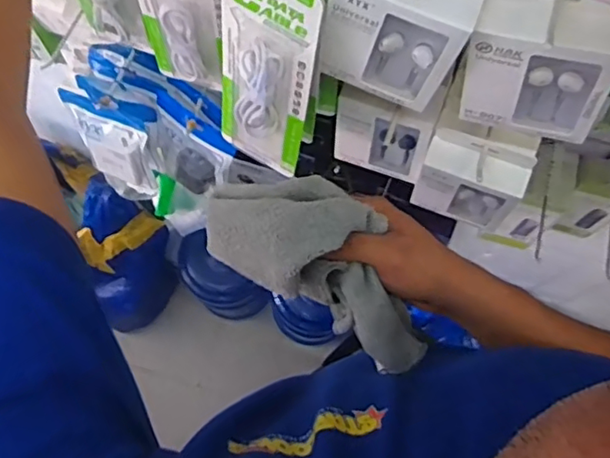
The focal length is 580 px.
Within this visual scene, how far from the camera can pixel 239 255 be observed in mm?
429

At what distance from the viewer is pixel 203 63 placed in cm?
50.8

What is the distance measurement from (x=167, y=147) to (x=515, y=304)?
427 mm

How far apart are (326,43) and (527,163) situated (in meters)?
0.217

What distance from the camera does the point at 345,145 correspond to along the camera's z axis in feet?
1.949

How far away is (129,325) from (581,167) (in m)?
1.317

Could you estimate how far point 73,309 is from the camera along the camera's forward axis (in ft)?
0.812

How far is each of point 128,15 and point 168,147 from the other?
188 millimetres

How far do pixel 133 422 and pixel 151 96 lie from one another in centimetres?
45.8

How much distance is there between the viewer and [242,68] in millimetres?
447

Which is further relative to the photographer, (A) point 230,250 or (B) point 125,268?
(B) point 125,268

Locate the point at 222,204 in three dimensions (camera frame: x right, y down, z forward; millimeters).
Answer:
(-61, -18, 435)

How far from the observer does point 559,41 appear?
352mm

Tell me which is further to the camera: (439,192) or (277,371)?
(277,371)

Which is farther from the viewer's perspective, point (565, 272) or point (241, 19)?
point (565, 272)

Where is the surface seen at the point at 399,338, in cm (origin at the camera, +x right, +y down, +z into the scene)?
(7.2, 8.4, 44.8)

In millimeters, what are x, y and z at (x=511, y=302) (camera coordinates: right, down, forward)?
(161, 57, 454)

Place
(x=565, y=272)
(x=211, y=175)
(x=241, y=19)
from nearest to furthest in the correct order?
(x=241, y=19) < (x=211, y=175) < (x=565, y=272)

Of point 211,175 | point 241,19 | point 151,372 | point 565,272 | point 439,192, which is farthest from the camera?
point 151,372

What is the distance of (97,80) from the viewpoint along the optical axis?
0.649 meters

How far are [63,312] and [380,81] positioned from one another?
0.294 m

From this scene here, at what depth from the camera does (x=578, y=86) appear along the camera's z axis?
1.269 feet

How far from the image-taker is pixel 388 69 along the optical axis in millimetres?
434
